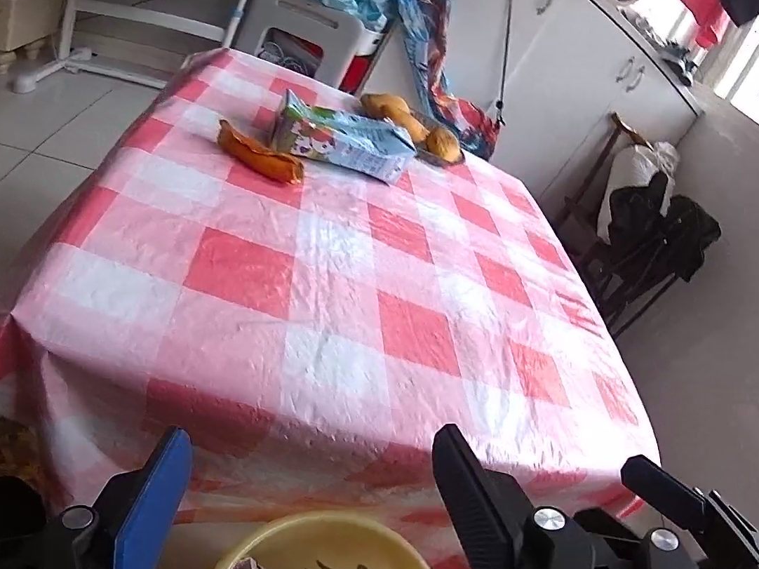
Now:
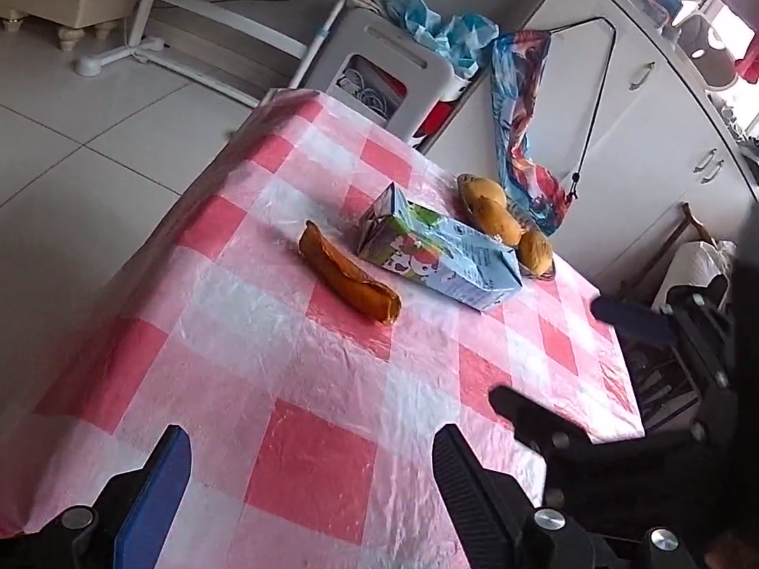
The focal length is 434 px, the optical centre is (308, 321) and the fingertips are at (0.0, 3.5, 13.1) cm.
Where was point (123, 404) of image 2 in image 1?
[87, 229]
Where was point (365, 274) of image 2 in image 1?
[271, 150]
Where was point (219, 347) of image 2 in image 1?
[157, 199]
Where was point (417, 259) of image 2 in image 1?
[316, 139]
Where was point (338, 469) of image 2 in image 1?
[261, 270]
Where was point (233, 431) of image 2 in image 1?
[172, 244]
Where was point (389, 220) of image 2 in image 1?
[286, 111]
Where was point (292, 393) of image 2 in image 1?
[218, 224]
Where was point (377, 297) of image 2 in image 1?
[282, 164]
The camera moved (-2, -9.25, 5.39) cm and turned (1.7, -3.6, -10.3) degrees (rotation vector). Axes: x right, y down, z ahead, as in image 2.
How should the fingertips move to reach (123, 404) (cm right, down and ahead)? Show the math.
Match in image 1: (87, 229)
Lens distortion: too large to triangulate
Depth ≈ 15.7 cm
Right of the camera ≈ -7.3 cm
Down from the camera ≈ 3.3 cm
Offset = (right, down, depth) - fingertips = (-7.3, 3.3, 15.7) - (0.0, 3.5, 13.1) = (-7.3, -0.2, 2.6) cm
Between the fingers? no
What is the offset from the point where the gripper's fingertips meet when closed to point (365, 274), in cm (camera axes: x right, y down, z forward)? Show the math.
Match in image 1: (271, 150)
Lens distortion: too large to triangulate
Depth ≈ 25.8 cm
Right of the camera = (x - centre x) * depth / focal length = (365 - 308) * 25.8 / 434 = 3.4 cm
Down from the camera = (y - centre y) * depth / focal length = (274 - 321) * 25.8 / 434 = -2.8 cm
Offset = (right, down, depth) - fingertips = (3.4, -2.8, 25.8) - (0.0, 3.5, 13.1) = (3.4, -6.3, 12.7) cm
Between the fingers? no
